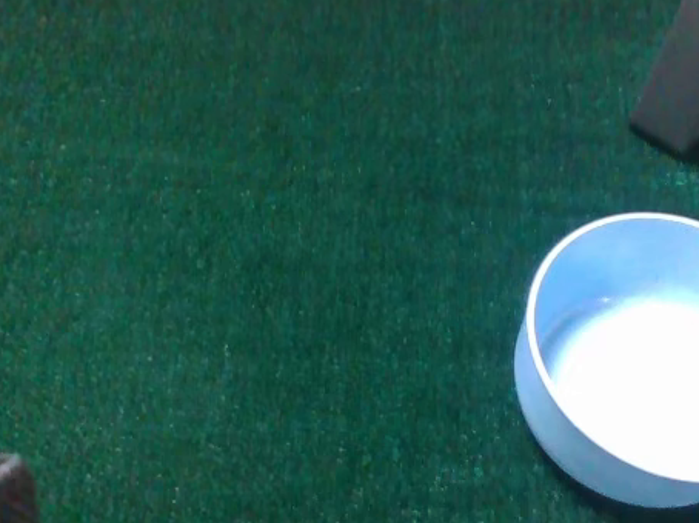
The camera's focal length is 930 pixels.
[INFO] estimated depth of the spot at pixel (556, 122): 50.6 cm
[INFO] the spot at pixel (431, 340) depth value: 42.2 cm
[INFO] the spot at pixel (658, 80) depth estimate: 47.1 cm
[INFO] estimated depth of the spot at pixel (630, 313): 43.0 cm
